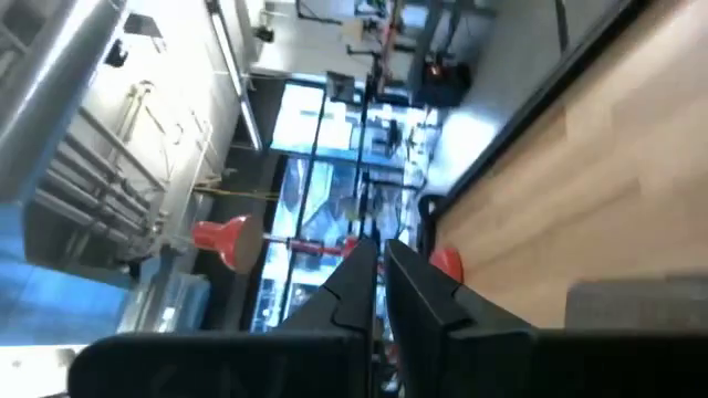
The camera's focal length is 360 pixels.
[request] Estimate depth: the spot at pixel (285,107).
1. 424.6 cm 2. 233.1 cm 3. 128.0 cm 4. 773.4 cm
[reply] 1.
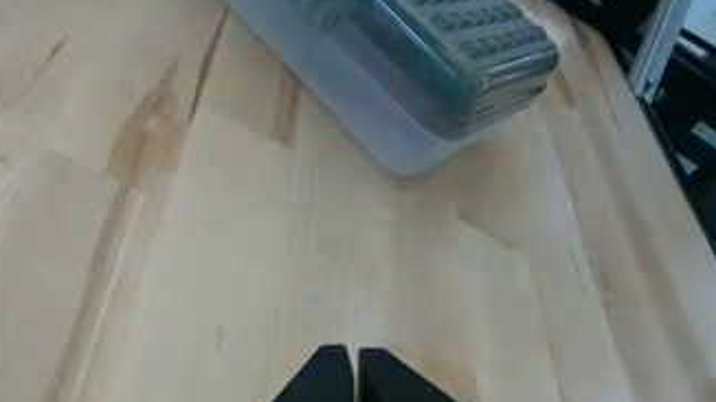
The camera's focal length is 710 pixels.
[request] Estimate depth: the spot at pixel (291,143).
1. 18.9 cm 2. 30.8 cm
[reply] 2.
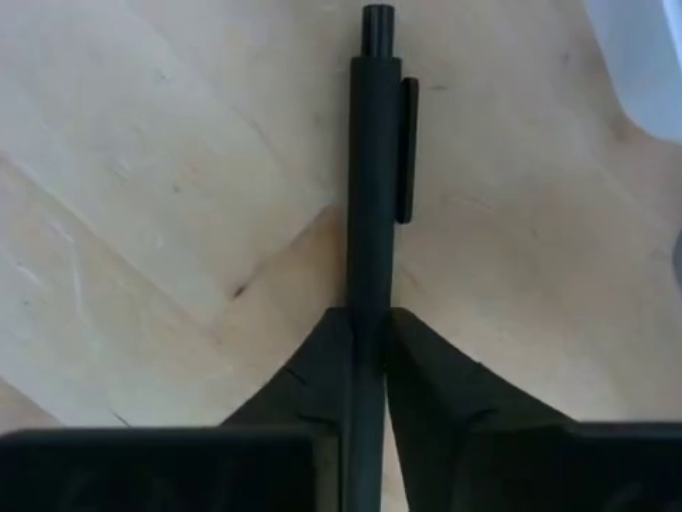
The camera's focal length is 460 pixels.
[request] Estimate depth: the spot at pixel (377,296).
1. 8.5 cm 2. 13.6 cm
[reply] 1.
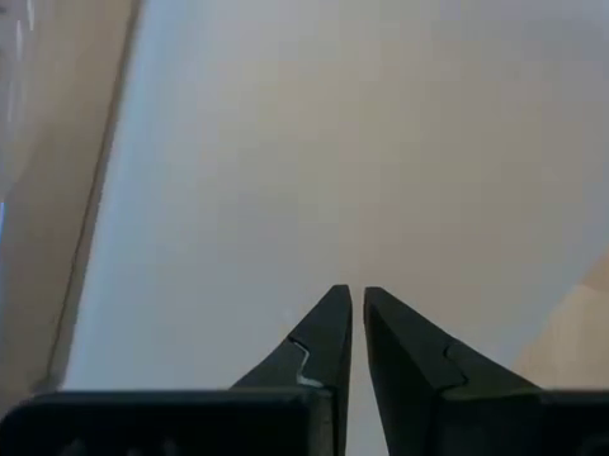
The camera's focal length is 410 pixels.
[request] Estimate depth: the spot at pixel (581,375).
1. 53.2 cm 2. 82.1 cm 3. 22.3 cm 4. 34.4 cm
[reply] 3.
